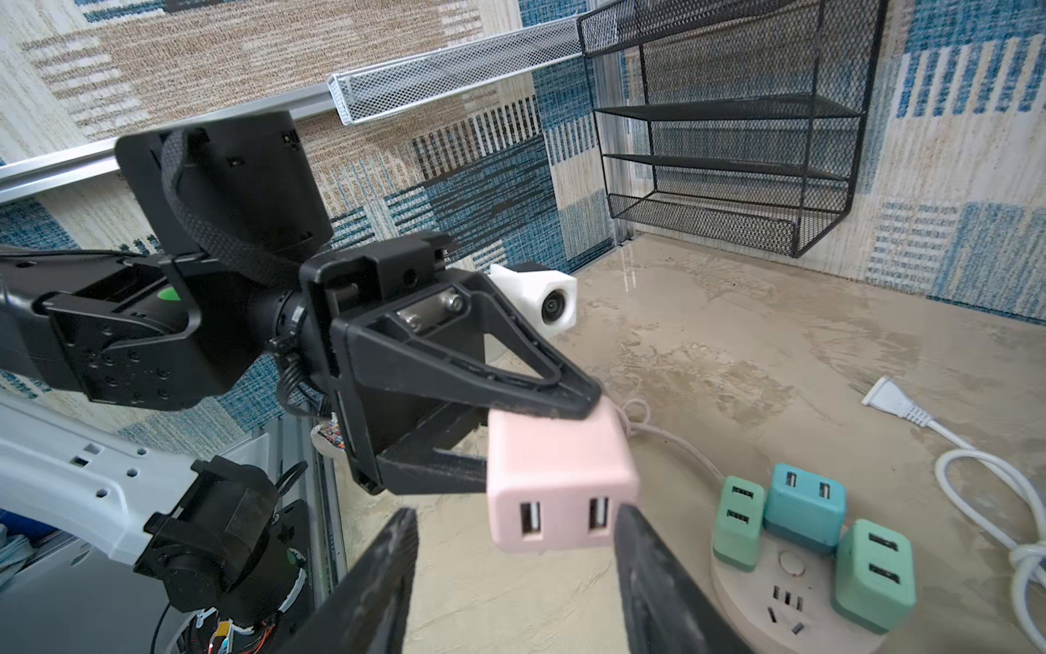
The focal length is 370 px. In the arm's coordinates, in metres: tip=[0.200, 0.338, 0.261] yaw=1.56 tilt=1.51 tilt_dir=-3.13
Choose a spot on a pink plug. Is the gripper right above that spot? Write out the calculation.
Pink plug: pixel (558, 486)
Where the gripper would land: (513, 533)
Gap right in the image ~ 0.014 m
Gap up in the image ~ 0.004 m
Image right, in the arm's axes = (cos(yaw), sin(yaw)) = (cos(1.56), sin(1.56)) = (0.011, 1.000)
Image up, in the arm's axes = (-sin(yaw), cos(yaw)) = (-1.000, 0.011)
Move = gap right * image right + gap up * image up = 0.014 * (0.011, 1.000) + 0.004 * (-1.000, 0.011) = (-0.004, 0.014) m
Target = tip + move = (0.200, 0.338) + (-0.004, 0.014) = (0.196, 0.352) m
Distance to move = sqrt((-0.004)**2 + 0.014**2) = 0.015 m
Lined up (within 0.02 m)? 0.015 < 0.02, so yes
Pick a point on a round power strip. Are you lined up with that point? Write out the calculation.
Round power strip: pixel (781, 615)
Where the gripper would land: (513, 533)
Gap right in the image ~ 0.121 m
Gap up in the image ~ 0.057 m (measured parallel to the ground, though from here the point appears below the landing spot)
Image right, in the arm's axes = (cos(yaw), sin(yaw)) = (cos(1.56), sin(1.56)) = (0.011, 1.000)
Image up, in the arm's axes = (-sin(yaw), cos(yaw)) = (-1.000, 0.011)
Move = gap right * image right + gap up * image up = 0.121 * (0.011, 1.000) + 0.057 * (-1.000, 0.011) = (-0.056, 0.122) m
Target = tip + move = (0.200, 0.338) + (-0.056, 0.122) = (0.144, 0.460) m
Distance to move = sqrt((-0.056)**2 + 0.122**2) = 0.134 m
Lined up (within 0.02 m)? 0.134 >= 0.02, so no
